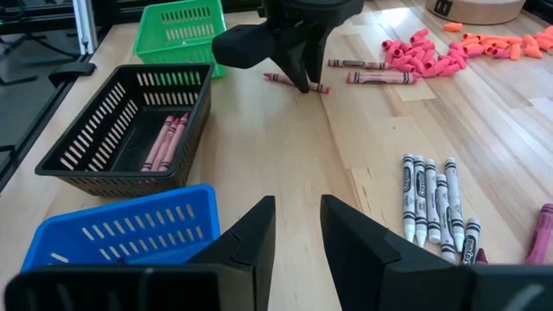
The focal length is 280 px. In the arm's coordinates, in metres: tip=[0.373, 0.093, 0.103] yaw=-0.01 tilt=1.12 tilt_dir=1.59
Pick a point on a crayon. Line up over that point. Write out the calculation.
Crayon: at (154, 150)
Spot straight below the gripper: (300, 298)
Gap right in the image: about -0.137 m
Gap up in the image: about 0.137 m
Image right, in the arm's axes = (cos(yaw), sin(yaw)) = (cos(-0.01), sin(-0.01)) = (1.000, -0.010)
Image up, in the arm's axes = (-sin(yaw), cos(yaw)) = (0.010, 1.000)
Move = gap right * image right + gap up * image up = -0.137 * (1.000, -0.010) + 0.137 * (0.010, 1.000) = (-0.136, 0.138) m
Goal = tip + move = (0.373, 0.093) + (-0.136, 0.138) = (0.237, 0.231) m
Length of the move = sqrt((-0.136)^2 + 0.138^2) = 0.194 m
Lined up to begin with (within 0.02 m)? 0.194 >= 0.02, so no
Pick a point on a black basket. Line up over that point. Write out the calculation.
Black basket: at (95, 158)
Spot straight below the gripper: (300, 298)
Gap right in the image: about -0.185 m
Gap up in the image: about 0.119 m
Image right, in the arm's axes = (cos(yaw), sin(yaw)) = (cos(-0.01), sin(-0.01)) = (1.000, -0.010)
Image up, in the arm's axes = (-sin(yaw), cos(yaw)) = (0.010, 1.000)
Move = gap right * image right + gap up * image up = -0.185 * (1.000, -0.010) + 0.119 * (0.010, 1.000) = (-0.184, 0.121) m
Goal = tip + move = (0.373, 0.093) + (-0.184, 0.121) = (0.189, 0.214) m
Length of the move = sqrt((-0.184)^2 + 0.121^2) = 0.220 m
Lined up to begin with (within 0.02 m)? 0.220 >= 0.02, so no
